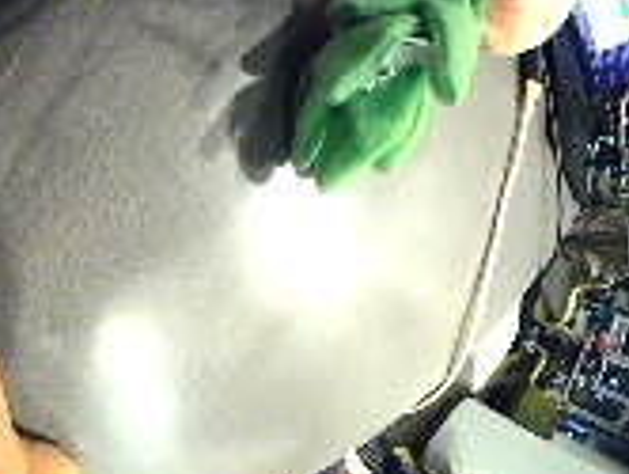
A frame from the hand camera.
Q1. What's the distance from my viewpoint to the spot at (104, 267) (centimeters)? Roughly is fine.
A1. about 6 centimeters

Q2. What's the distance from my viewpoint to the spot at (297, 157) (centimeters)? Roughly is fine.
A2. about 8 centimeters

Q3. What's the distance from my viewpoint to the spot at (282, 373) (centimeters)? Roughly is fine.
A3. about 11 centimeters

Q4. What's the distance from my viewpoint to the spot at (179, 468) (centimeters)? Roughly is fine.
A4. about 9 centimeters

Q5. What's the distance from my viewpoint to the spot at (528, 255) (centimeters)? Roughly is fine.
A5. about 26 centimeters

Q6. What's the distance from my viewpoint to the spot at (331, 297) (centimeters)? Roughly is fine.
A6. about 11 centimeters

